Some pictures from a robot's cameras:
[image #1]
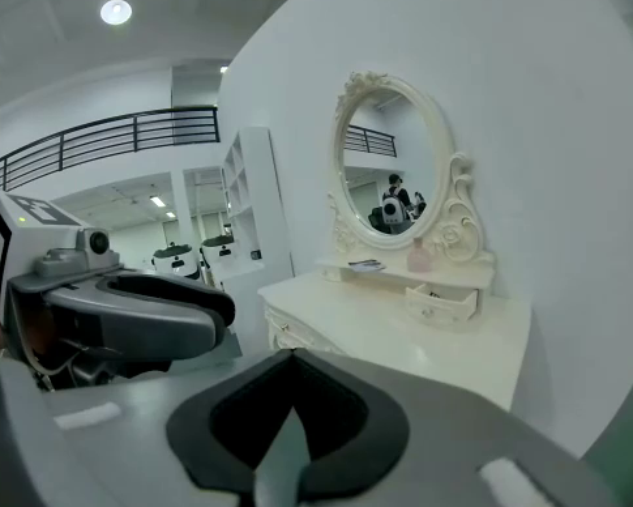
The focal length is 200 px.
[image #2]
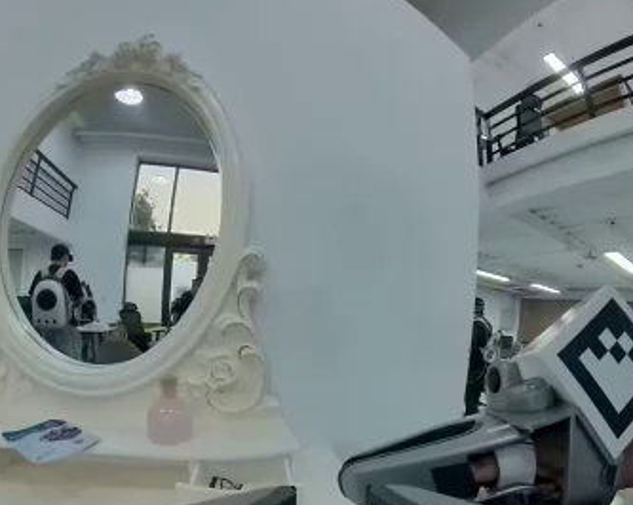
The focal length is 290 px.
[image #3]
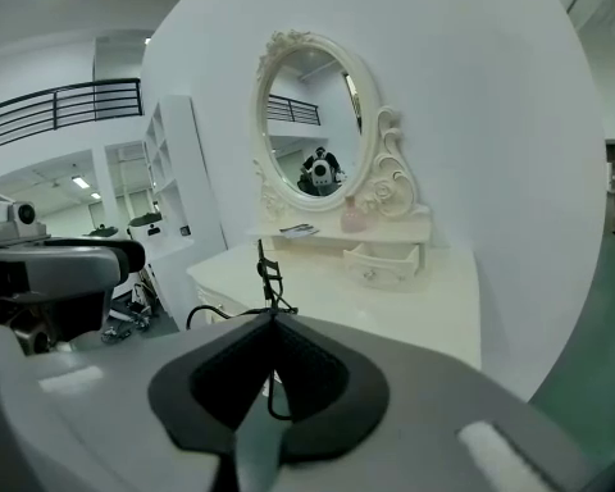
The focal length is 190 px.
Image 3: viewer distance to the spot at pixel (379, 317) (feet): 1.2
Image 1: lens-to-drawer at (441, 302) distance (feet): 1.3
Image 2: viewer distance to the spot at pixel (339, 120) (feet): 2.2
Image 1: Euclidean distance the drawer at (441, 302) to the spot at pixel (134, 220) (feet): 19.9
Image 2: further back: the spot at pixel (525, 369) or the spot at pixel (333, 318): spot at pixel (333, 318)
